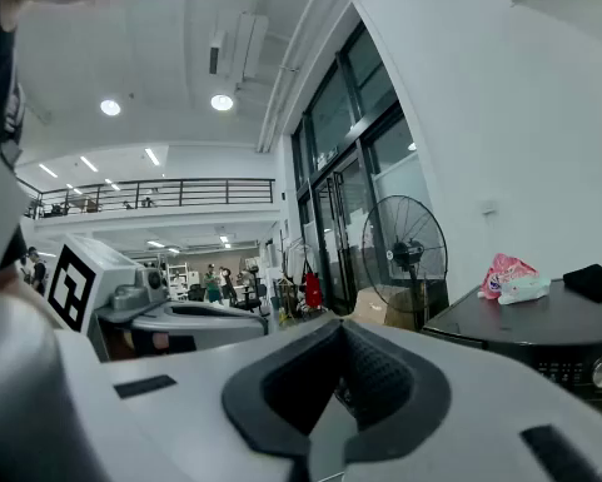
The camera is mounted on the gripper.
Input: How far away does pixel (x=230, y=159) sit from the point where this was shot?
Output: 528.4 centimeters
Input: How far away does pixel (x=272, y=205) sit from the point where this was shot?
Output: 539.1 centimeters
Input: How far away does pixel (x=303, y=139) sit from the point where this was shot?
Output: 442.4 centimeters
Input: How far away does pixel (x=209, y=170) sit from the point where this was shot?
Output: 499.7 centimeters
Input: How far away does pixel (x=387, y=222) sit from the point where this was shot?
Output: 198.6 centimeters
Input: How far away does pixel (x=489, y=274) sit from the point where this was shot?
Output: 51.0 centimeters
